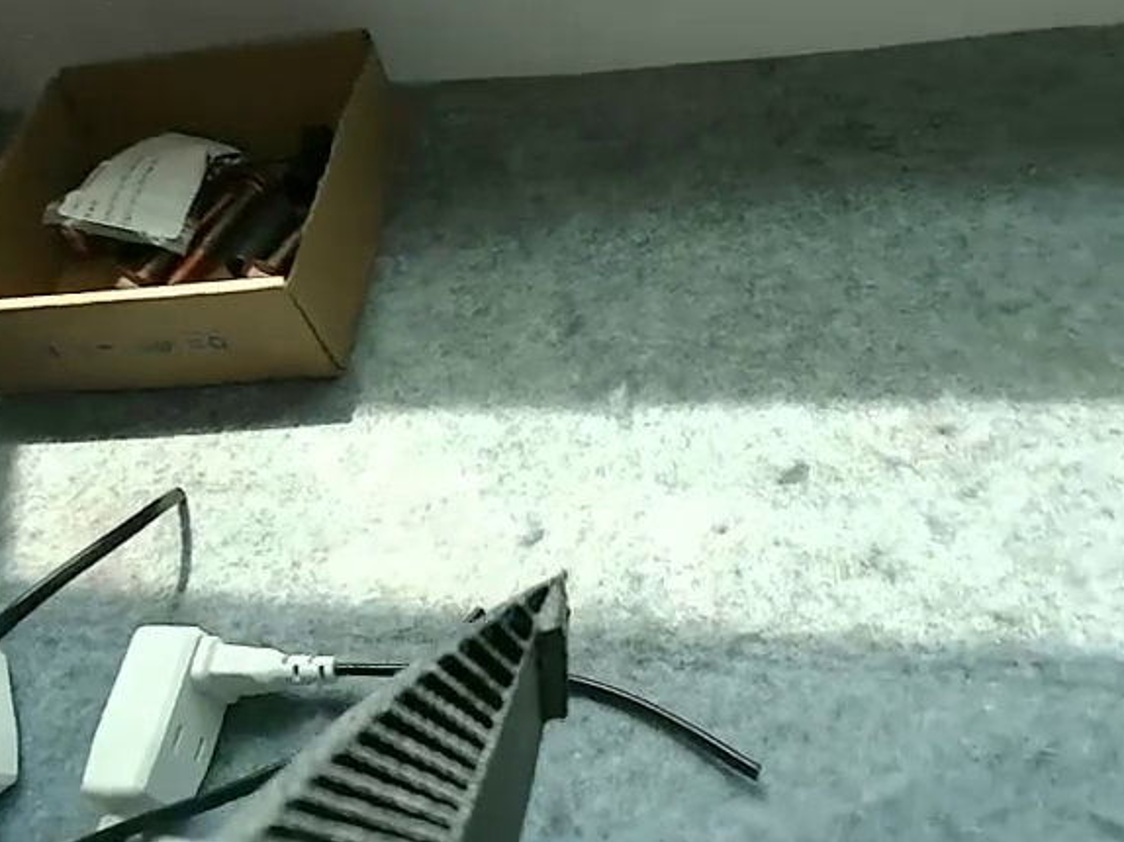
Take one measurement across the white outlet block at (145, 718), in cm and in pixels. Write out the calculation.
Actual span ~ 3.0 cm
Edge pixels: (106, 705), (213, 741)
Apparent span = sqrt((213 - 106)**2 + (741 - 705)**2) = 113 px
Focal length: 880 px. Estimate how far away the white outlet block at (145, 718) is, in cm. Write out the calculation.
Depth = focal length * actual span / apparent span = 880 * 3.0 / 113 = 23.4 cm
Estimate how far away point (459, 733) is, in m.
0.10
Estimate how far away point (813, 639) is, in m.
0.25
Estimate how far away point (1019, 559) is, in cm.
25.6
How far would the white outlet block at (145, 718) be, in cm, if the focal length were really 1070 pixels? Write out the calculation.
Depth = focal length * actual span / apparent span = 1070 * 3.0 / 113 = 28.4 cm
